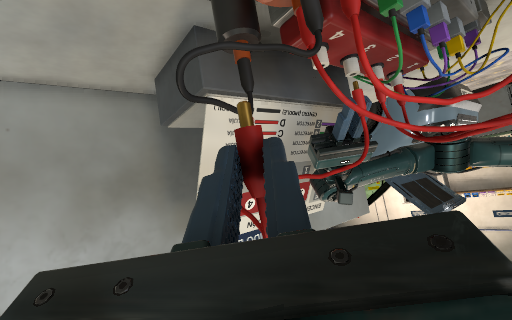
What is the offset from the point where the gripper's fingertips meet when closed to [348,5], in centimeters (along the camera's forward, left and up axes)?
(7.6, -8.2, 13.2)

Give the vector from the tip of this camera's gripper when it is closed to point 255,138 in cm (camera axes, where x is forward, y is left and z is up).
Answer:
(-0.8, -0.2, 1.0)

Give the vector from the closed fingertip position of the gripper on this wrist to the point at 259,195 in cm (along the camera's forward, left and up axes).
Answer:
(-0.6, -0.4, -2.2)

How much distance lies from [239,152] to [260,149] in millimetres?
12

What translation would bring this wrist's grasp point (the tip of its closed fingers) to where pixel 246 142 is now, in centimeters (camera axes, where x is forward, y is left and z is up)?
(-0.9, 0.3, 0.7)

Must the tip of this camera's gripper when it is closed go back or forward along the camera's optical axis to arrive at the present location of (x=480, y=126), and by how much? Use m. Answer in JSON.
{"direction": "forward", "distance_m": 0.118}

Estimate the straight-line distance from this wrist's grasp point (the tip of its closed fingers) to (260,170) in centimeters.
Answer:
1.2

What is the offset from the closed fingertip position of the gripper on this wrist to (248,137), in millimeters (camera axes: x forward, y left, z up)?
(-9, 2, 10)

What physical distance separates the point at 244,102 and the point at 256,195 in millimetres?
52

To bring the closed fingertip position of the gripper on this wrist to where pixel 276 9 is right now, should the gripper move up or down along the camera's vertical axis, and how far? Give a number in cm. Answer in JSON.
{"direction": "up", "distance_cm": 20.3}

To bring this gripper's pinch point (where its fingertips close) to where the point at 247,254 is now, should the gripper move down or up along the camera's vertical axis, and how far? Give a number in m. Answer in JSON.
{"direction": "down", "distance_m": 0.025}

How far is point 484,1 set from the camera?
0.49 metres

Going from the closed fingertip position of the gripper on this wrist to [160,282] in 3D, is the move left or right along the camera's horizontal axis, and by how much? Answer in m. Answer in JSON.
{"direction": "left", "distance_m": 0.020}

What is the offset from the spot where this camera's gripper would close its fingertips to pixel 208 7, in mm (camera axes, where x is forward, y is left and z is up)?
(245, 70, 228)

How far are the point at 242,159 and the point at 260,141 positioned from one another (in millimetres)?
14

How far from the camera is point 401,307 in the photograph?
47mm

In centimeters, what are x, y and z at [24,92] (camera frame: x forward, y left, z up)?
(51.2, 45.0, 13.1)

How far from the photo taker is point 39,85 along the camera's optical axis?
0.53 metres

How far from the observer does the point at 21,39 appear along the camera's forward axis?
39.8 cm

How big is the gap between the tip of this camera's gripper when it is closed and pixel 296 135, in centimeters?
46.6
